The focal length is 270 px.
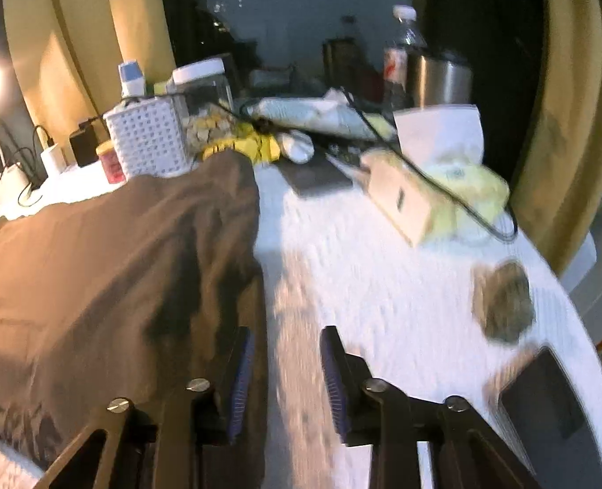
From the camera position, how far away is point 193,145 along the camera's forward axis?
311 millimetres

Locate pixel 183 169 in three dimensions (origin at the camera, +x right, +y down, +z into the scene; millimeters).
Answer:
(-154, -102, 329)

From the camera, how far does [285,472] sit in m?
0.103

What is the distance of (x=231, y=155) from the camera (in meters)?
0.296

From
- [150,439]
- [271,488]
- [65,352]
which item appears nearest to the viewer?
[150,439]

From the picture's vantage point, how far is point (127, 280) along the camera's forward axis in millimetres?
181

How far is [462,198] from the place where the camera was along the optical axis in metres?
0.198

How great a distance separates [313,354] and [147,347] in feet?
0.340

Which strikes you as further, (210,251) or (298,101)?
(298,101)

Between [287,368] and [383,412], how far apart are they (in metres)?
0.095

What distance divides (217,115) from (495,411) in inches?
15.22

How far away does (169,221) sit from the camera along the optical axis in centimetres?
22.7

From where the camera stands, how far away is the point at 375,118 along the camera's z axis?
32.3 cm

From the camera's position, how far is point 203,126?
298mm

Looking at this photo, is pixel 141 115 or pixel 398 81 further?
pixel 398 81

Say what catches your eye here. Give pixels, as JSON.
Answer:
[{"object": "phone", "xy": [555, 420]}]

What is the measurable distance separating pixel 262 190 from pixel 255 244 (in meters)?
0.087

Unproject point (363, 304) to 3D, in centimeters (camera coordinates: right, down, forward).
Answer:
(4.4, 4.1, 18.2)
